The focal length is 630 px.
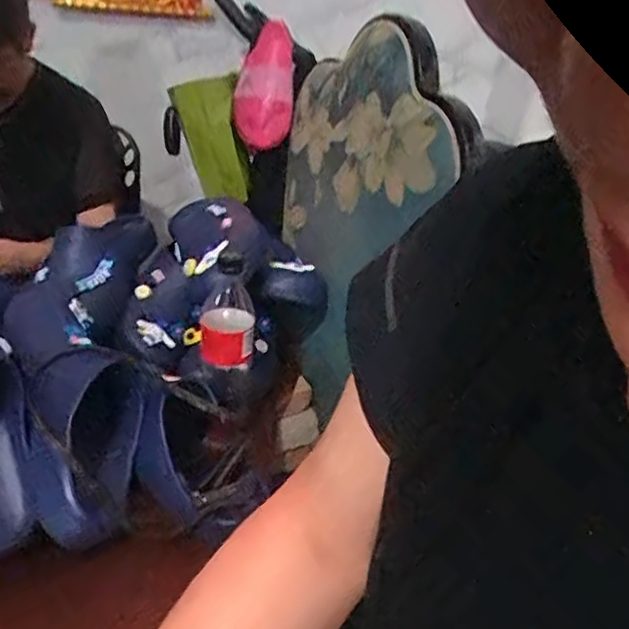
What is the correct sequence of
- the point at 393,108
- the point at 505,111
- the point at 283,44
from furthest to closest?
1. the point at 505,111
2. the point at 283,44
3. the point at 393,108

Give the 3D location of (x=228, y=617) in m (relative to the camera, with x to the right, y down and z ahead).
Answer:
(-0.051, 0.181, 0.378)

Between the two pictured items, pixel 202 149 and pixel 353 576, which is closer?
pixel 353 576

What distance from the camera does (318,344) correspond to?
97.4 centimetres

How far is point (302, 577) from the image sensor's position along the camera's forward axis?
393mm

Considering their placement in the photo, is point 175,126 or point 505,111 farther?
point 505,111

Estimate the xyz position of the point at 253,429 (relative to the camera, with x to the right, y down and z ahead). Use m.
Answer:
(-0.086, 0.163, 0.900)

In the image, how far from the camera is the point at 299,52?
54.29 inches

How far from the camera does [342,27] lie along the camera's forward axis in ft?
4.826

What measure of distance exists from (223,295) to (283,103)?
740mm

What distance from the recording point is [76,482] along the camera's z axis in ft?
2.108

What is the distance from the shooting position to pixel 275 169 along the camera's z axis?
1.239m

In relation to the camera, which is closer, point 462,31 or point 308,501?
point 308,501

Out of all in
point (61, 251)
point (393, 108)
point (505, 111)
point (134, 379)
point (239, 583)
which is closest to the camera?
point (239, 583)

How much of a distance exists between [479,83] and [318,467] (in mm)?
1507

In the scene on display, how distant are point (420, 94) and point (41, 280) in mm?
548

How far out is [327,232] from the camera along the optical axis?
0.925 metres

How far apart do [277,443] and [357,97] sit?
510 millimetres

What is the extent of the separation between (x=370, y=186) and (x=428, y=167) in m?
0.113

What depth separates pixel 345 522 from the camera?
1.305 ft

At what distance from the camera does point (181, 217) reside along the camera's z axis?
3.082 ft

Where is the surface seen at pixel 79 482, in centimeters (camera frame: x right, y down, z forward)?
(-23.9, 17.1, 64.5)

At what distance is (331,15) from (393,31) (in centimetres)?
73.0
